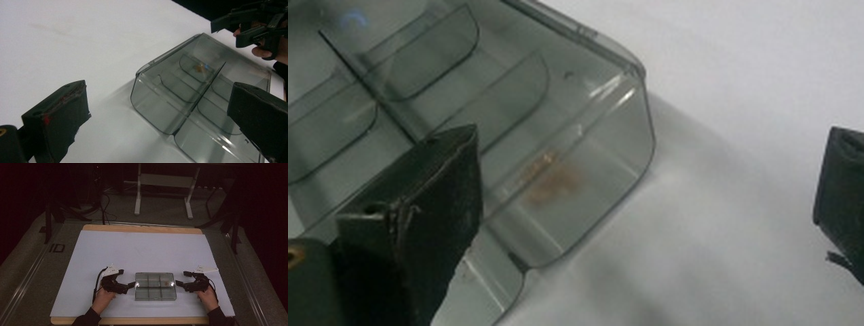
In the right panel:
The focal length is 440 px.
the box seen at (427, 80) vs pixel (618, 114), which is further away The box seen at (427, 80).
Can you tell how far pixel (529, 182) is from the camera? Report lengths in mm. 170 millimetres.
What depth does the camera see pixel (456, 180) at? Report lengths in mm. 84 millimetres.
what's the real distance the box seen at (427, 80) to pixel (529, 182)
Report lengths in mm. 91 millimetres.
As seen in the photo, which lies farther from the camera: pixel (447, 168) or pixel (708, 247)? Pixel (708, 247).
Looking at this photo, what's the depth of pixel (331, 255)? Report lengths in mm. 67 millimetres.
